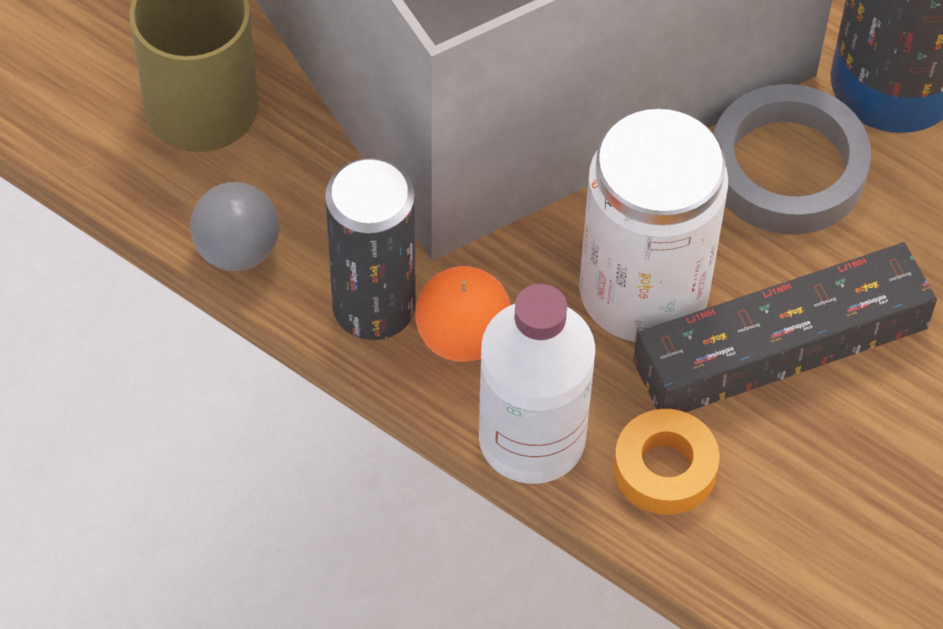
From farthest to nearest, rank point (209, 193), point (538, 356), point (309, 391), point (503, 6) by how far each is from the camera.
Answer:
point (309, 391) → point (503, 6) → point (209, 193) → point (538, 356)

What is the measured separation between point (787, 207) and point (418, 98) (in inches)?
10.77

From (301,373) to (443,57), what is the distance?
26.4 cm

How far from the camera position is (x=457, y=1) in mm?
1807

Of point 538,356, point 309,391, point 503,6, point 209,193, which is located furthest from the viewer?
point 309,391

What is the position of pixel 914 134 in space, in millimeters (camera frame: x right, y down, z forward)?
(296, -120, 1757)

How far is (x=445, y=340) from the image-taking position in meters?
1.625

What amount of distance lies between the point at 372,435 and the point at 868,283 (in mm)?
1072

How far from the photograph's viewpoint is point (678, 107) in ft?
5.623

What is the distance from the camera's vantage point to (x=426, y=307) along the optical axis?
1.628 meters

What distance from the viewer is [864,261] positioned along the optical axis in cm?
166.0

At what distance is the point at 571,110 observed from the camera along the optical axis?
1.644 meters

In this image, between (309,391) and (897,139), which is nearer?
(897,139)

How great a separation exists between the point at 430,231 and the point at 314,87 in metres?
0.161

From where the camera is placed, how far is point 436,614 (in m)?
2.554

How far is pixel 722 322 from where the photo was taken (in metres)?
1.635

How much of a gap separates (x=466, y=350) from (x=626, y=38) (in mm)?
216

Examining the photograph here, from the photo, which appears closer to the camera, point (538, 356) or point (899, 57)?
point (538, 356)

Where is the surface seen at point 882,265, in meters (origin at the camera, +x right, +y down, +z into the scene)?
(0.259, -0.031, 1.658)

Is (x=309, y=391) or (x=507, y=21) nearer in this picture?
(x=507, y=21)

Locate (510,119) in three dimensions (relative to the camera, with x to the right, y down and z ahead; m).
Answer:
(0.024, -0.120, 1.614)

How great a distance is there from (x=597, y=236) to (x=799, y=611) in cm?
25.6

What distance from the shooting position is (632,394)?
65.00 inches
